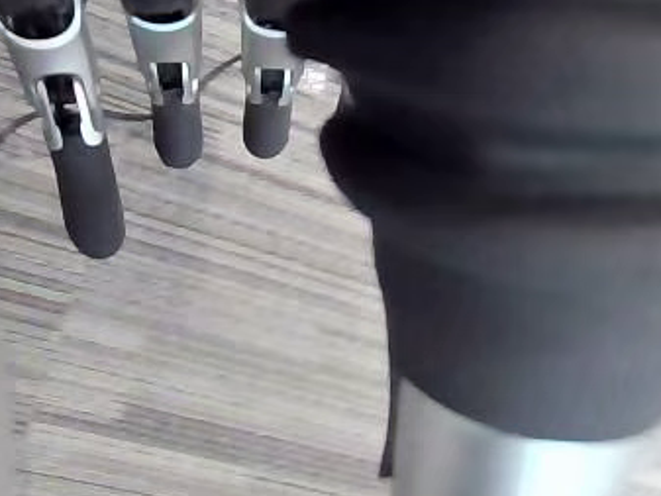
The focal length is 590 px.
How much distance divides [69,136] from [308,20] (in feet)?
0.320

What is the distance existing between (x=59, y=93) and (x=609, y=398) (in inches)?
4.72

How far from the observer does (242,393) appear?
0.604m

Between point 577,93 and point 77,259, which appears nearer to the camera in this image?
point 577,93

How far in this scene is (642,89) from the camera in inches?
2.03

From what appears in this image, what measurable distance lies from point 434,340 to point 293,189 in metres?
0.564

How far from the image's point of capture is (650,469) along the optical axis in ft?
2.683

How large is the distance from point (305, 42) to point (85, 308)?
1.765ft

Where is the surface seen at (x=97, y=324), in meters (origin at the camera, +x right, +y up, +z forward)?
(-0.224, -0.074, 0.547)

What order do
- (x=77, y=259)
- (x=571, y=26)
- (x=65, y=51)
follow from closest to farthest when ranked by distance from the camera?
1. (x=571, y=26)
2. (x=65, y=51)
3. (x=77, y=259)

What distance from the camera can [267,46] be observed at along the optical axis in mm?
155

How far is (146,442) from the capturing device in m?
0.567

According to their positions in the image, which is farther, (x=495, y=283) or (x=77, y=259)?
(x=77, y=259)

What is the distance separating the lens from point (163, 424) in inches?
22.60

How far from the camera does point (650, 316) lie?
0.203 ft

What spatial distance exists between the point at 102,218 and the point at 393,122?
0.371 ft

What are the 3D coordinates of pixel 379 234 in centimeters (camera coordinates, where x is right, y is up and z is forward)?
(0.5, 0.2, 7.0)

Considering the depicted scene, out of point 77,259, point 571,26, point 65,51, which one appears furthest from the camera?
point 77,259

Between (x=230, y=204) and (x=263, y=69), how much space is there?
441mm

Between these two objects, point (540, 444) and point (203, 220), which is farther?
point (203, 220)

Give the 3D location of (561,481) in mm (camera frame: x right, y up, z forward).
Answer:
(24, -25, 69)

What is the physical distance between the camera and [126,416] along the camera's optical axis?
0.560 m

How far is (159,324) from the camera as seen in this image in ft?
1.873
